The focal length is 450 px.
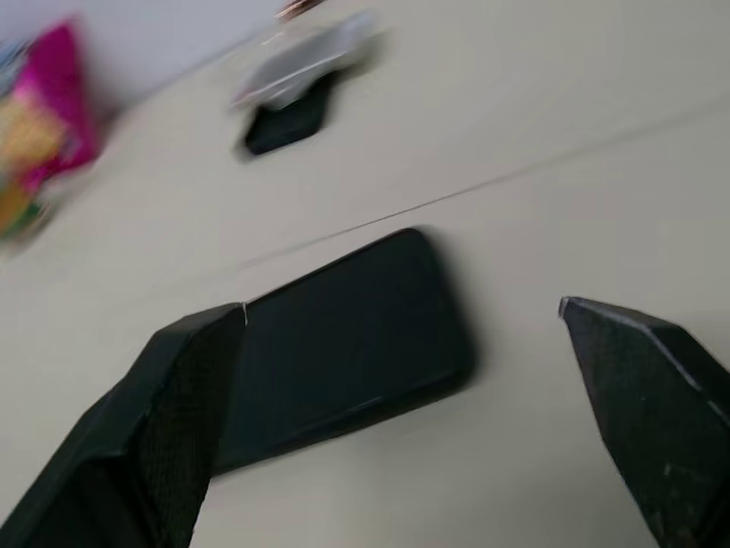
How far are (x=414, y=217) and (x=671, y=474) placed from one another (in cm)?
16.2

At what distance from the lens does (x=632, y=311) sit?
0.082m

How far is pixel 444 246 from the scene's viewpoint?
0.645ft

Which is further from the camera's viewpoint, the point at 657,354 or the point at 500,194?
the point at 500,194

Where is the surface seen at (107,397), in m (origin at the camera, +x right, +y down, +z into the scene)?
(-0.036, 0.018, 0.063)

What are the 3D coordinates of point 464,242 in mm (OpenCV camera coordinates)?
(45, -13, 192)

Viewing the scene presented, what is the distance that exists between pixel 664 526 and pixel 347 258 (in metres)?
0.162

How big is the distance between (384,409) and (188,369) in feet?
0.324

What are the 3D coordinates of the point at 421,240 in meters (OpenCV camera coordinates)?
(0.027, -0.015, 0.198)

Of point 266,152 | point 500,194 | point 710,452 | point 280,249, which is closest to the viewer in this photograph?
point 710,452

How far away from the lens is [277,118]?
1.139 ft

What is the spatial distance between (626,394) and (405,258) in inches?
4.92

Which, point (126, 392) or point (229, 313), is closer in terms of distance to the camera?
point (126, 392)

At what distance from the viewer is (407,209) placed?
0.728 ft

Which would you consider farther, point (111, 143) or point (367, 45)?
point (111, 143)

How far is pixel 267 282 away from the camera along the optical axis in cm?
23.5

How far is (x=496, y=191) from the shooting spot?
203 millimetres

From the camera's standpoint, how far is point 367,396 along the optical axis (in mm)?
161

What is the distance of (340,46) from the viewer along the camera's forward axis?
1.106 feet

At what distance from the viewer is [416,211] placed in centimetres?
21.9

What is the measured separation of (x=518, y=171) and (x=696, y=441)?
0.531 feet

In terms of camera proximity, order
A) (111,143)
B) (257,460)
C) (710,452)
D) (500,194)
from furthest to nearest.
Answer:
(111,143), (500,194), (257,460), (710,452)

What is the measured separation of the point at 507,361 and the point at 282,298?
11.1 centimetres
